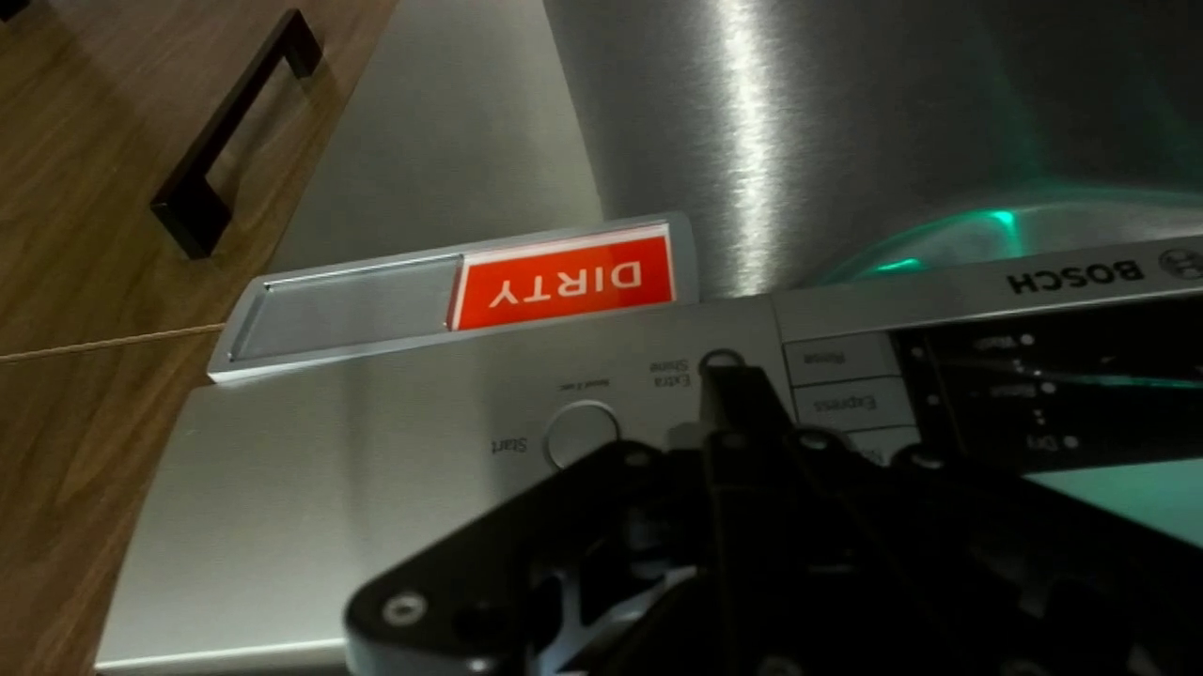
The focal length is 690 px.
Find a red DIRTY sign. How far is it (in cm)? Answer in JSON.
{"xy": [565, 280], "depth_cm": 24.5}
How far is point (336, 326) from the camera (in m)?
0.25
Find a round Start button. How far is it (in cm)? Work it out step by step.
Pixel: (582, 434)
Edges: (542, 449), (613, 410)
Size in the image = √((613 - 542)² + (449 - 410)²) = 81 px
Real size ≈ 2.3 cm
Depth = focal length × real size / size in the image = 690 × 2.3 / 81 = 19.6 cm
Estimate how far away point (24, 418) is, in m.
0.29
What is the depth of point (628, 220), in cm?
26.0
